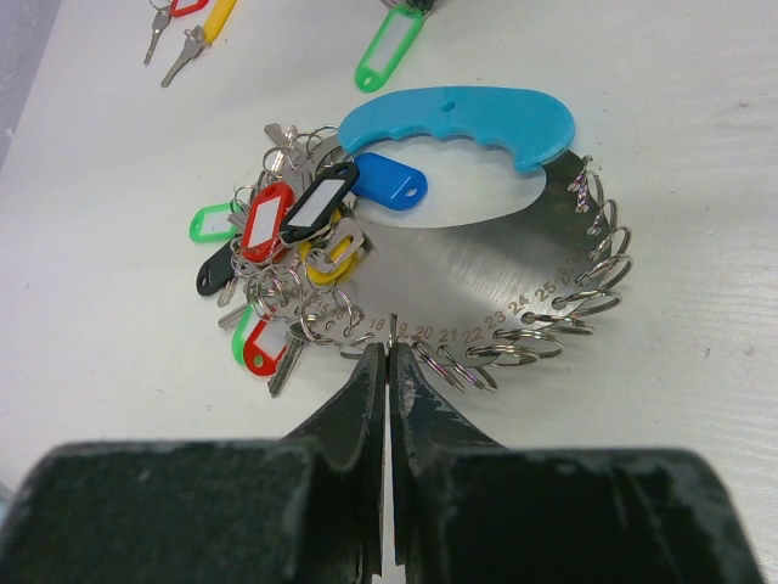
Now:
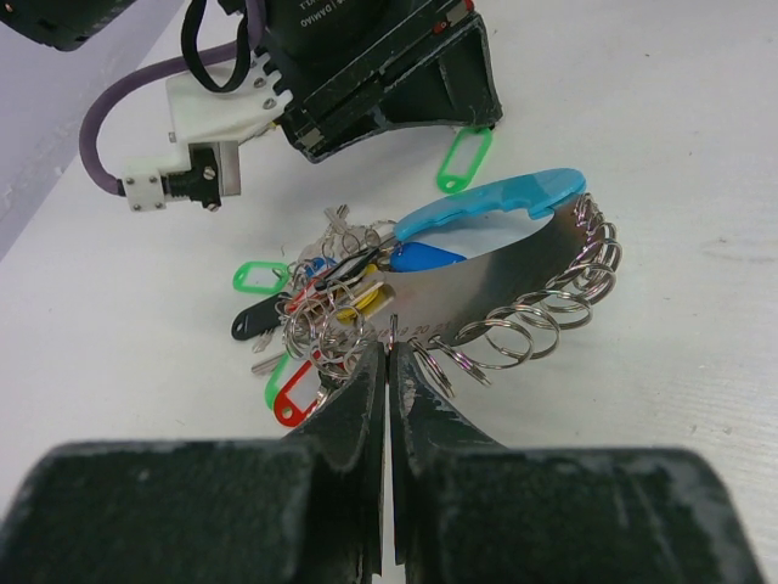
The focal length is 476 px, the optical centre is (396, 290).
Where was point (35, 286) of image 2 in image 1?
[7, 259]
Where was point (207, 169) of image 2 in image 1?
moved
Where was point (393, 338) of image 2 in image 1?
moved
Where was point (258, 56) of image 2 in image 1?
moved
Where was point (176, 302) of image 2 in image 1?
[139, 260]
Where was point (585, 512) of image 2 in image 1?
on the gripper
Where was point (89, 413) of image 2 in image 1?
[77, 386]
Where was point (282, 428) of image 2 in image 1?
[256, 381]
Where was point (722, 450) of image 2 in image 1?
[741, 375]
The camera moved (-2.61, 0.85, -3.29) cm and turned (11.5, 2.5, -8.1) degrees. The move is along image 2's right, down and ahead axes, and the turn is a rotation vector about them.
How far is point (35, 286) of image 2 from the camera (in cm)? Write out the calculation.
In image 1: (7, 259)
Lens distortion: small
Without the rotation = (7, 259) rotated by (-11.5, -2.5, 8.1) degrees = (-25, 297)
Shift in x = -25 - 35 = -60 px
Pixels from centre = -25 - 396 = -421 px
Depth = (focal length * move right - pixels from centre * move ahead) / shift = (476 * (-2.61) - (-421) * (-3.29)) / (-60) = (-1242.36 - 1385.09) / (-60) = -2627.45 / (-60) = 43.8 cm
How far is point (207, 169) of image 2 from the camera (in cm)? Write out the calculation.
In image 1: it moved, so can't triangulate
Depth ~ 21.7 cm
